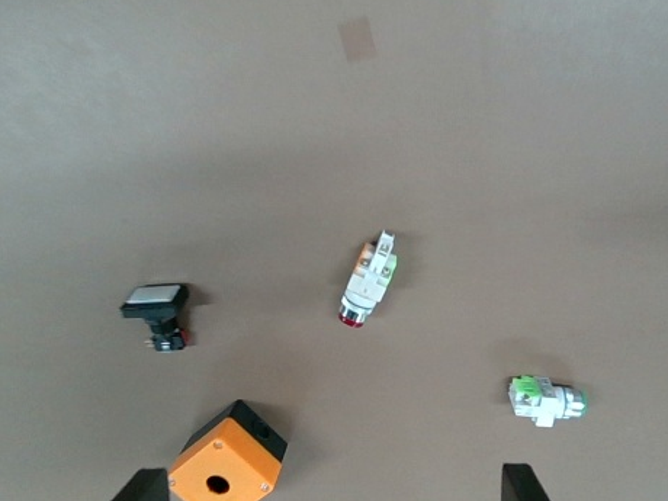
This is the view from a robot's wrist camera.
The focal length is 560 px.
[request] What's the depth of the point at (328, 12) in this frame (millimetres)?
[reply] I'd say 431 mm.
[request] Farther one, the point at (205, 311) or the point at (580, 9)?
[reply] The farther one is the point at (205, 311).
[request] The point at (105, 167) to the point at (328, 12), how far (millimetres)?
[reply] Close to 229 mm.
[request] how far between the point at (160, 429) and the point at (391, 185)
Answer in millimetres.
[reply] It comes to 340 mm.
